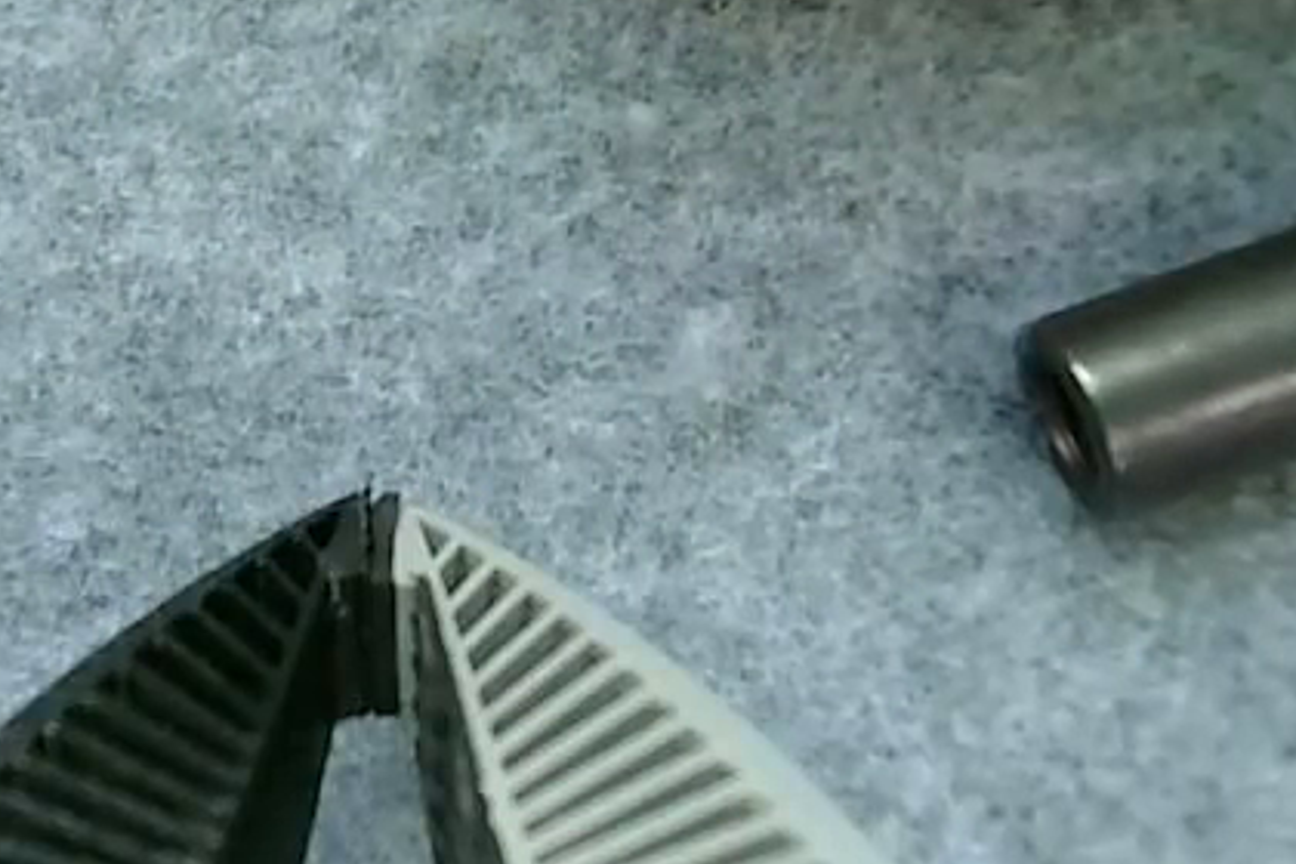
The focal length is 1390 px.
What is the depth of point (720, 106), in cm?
13.1
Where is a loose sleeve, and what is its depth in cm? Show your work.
Pixel: (1251, 371)
Edge pixels: (1216, 256), (1286, 458)
Apparent span = sqrt((1286 - 1216)^2 + (458 - 256)^2) = 214 px
True span: about 1.7 cm
Distance = focal length * true span / apparent span = 1390 * 1.7 / 214 = 11.0 cm
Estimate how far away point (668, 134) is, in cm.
13.2
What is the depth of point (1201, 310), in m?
0.111
